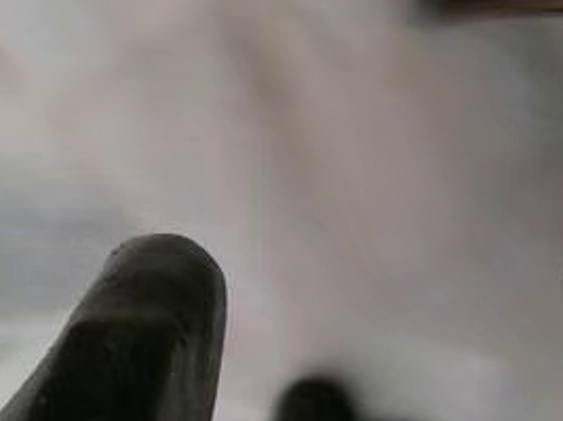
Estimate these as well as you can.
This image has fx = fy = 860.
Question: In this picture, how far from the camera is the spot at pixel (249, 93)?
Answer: Approx. 68.5cm

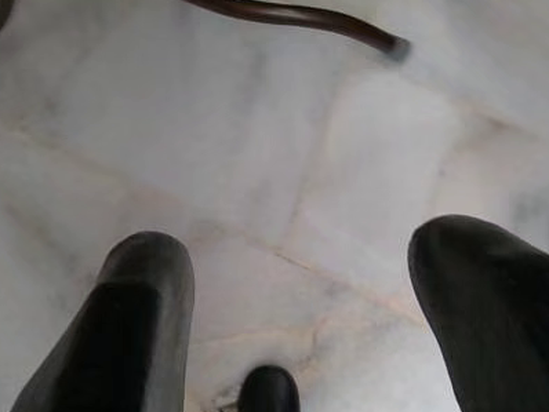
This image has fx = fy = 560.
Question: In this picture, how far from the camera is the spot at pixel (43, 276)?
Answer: Approx. 66.3cm

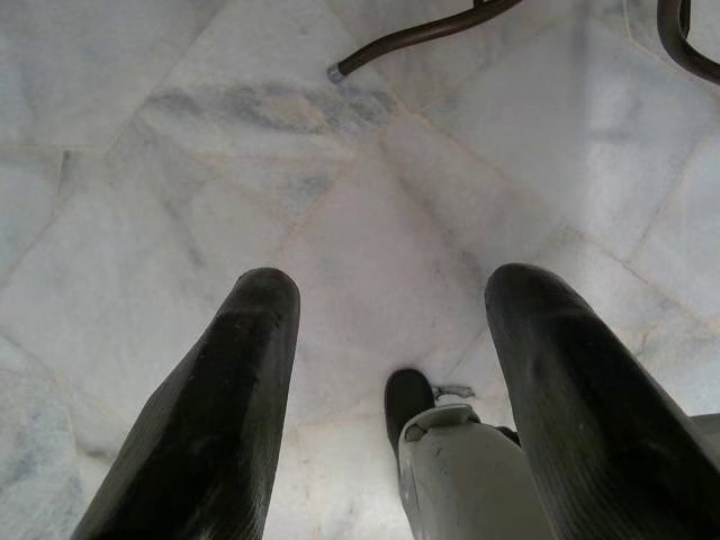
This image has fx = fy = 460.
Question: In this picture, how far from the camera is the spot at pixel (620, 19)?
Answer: Approx. 67.9cm

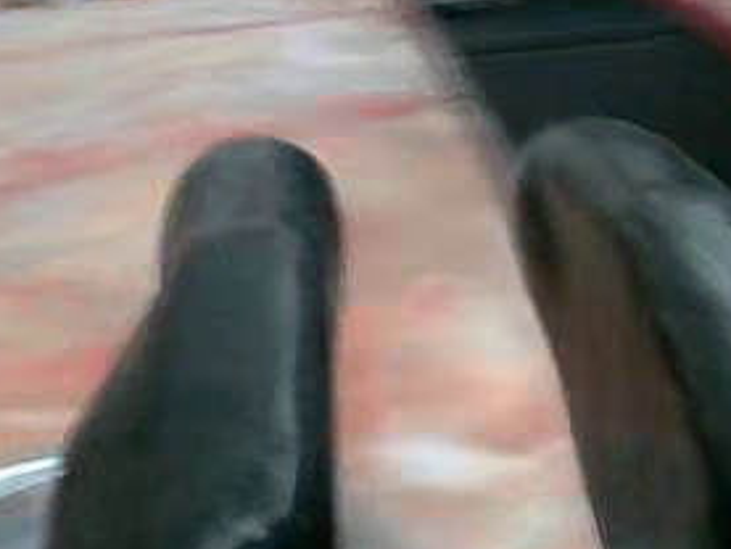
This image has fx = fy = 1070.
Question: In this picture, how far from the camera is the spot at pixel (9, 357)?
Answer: Approx. 36.9cm

